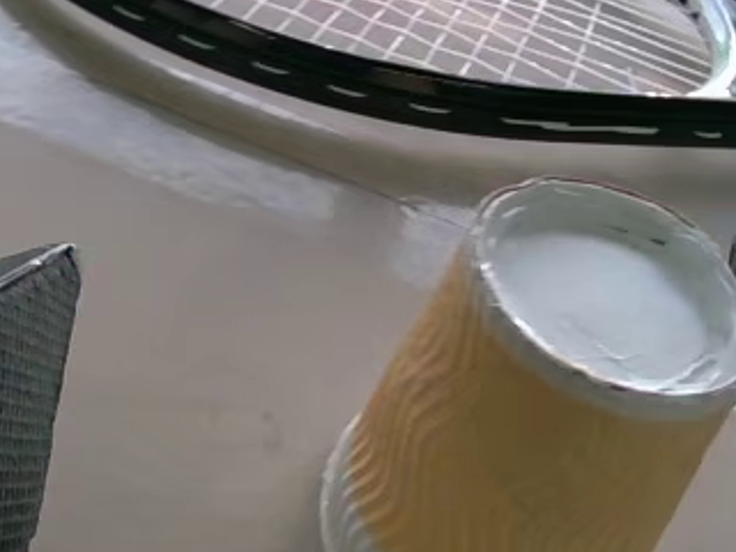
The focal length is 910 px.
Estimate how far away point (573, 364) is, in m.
0.11
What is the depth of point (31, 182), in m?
0.22
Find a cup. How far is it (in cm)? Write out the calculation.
Location: (539, 438)
Endpoints: (392, 358), (672, 512)
Apparent size = sqrt((672 - 392)**2 + (512 - 358)**2) = 320 px
Real size ~ 4.5 cm
Distance = focal length * real size / apparent size = 910 * 4.5 / 320 = 12.8 cm
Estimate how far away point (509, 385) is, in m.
0.12
